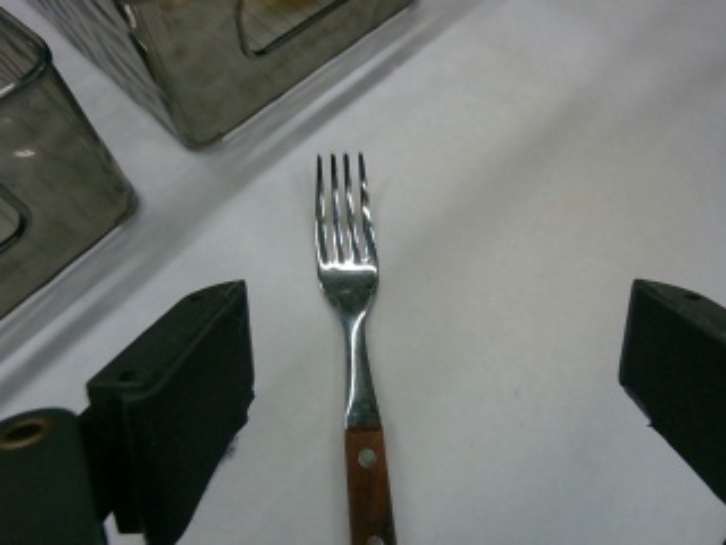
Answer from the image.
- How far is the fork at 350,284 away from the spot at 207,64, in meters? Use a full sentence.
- The fork at 350,284 and the spot at 207,64 are 0.096 meters apart.
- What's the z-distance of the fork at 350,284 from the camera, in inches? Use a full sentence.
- The fork at 350,284 is at a depth of 7.8 inches.
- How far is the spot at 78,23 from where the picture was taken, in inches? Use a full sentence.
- In this image, the depth of the spot at 78,23 is roughly 8.0 inches.
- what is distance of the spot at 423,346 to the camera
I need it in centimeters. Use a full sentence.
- The spot at 423,346 is at a depth of 18.9 centimeters.
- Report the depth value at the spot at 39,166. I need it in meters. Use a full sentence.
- The depth of the spot at 39,166 is 0.153 meters.
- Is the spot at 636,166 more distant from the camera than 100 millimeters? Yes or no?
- Yes
